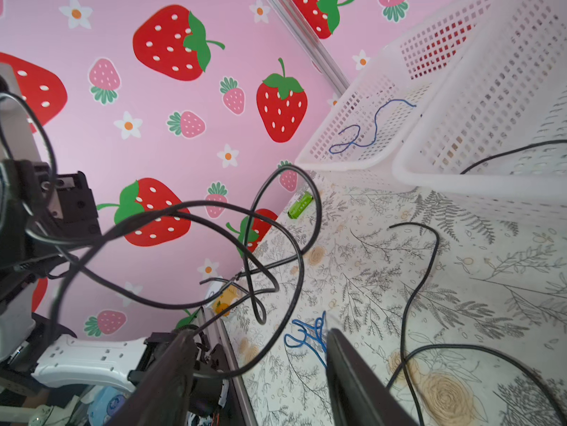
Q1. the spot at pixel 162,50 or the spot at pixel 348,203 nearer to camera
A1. the spot at pixel 348,203

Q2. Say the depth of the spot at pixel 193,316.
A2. approximately 68.2 cm

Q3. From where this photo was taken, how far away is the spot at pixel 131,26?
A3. approximately 53.4 cm

